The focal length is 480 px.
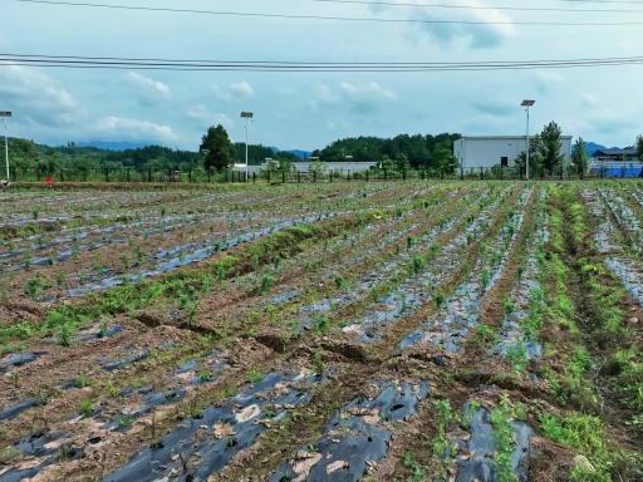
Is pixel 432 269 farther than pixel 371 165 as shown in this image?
No

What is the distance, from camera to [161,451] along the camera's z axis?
12.3 feet

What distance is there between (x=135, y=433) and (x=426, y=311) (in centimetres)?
448

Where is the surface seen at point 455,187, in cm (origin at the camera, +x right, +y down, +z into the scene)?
(805, -321, 2848)

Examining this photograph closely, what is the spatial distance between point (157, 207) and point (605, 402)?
19.7 meters

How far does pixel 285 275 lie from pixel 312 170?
4253 cm

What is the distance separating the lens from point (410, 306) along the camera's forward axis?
24.3ft

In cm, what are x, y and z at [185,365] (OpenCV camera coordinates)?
(-150, 138, 537)

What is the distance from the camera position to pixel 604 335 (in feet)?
21.1

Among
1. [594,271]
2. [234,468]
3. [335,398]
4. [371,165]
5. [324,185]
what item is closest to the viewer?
[234,468]

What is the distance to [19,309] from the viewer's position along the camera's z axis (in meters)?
7.02

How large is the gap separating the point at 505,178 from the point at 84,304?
43.9 m

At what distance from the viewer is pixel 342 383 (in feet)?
16.2

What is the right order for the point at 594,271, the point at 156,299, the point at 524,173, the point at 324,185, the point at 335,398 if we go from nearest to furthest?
the point at 335,398, the point at 156,299, the point at 594,271, the point at 324,185, the point at 524,173

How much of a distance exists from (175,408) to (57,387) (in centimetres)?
130

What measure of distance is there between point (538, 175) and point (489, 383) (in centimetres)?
4533

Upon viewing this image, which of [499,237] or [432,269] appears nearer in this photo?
[432,269]

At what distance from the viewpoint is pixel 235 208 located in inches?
799

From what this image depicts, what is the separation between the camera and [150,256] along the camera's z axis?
1030 centimetres

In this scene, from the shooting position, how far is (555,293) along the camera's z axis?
8.38 m

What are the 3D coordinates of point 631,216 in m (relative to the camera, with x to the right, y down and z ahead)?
(10.58, -0.84, 15.94)

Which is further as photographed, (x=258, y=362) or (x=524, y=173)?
(x=524, y=173)

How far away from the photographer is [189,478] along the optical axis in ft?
11.3
